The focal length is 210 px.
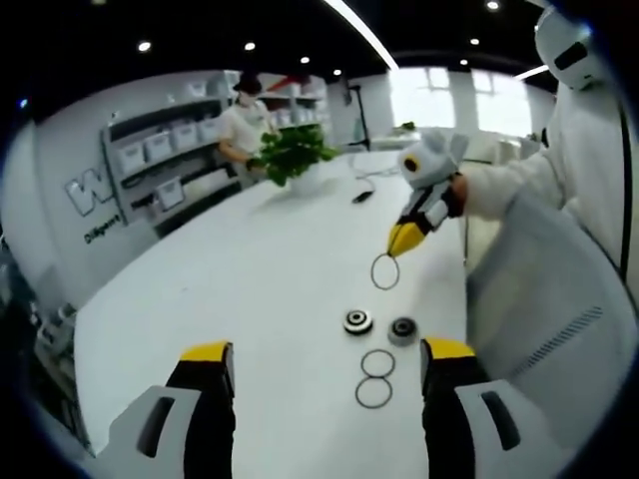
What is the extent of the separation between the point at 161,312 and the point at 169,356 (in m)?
0.157

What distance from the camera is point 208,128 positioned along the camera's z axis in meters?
1.813

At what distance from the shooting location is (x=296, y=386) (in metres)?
0.225

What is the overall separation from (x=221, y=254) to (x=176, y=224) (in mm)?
2243

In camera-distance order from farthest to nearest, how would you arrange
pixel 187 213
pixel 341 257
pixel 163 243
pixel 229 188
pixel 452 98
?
pixel 452 98, pixel 229 188, pixel 187 213, pixel 163 243, pixel 341 257

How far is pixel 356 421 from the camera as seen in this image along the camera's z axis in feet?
0.567

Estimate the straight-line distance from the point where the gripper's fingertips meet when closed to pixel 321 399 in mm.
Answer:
156

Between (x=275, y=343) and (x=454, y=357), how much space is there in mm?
271

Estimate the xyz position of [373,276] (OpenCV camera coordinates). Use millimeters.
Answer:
(93, 61, 383)

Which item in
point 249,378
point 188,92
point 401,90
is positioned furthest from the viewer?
point 401,90

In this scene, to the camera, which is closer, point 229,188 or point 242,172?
point 242,172

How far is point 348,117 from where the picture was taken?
178.31 inches

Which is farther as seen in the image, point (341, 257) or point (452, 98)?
point (452, 98)

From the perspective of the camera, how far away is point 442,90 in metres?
3.353

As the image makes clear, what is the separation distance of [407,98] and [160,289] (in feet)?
18.092

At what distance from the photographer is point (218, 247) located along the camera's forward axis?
0.618 m

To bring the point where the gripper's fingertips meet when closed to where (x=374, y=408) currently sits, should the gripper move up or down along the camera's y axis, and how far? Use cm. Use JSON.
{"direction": "down", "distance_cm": 12.9}

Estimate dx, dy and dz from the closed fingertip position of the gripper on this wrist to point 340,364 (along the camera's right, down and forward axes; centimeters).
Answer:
(1.9, 9.9, 12.9)

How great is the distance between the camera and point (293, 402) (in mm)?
205

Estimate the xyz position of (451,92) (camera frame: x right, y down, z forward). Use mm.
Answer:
(2945, -3487, 3261)

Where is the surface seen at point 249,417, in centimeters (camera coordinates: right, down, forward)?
(-9.3, 21.6, 18.6)

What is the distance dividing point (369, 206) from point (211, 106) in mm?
2548

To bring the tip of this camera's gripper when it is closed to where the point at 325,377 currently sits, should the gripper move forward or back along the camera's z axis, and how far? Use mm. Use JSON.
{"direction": "forward", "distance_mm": 116}

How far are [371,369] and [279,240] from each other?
0.427 metres

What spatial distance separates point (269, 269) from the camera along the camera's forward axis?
46.4 centimetres

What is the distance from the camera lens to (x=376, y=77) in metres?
3.902

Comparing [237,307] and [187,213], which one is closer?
[237,307]
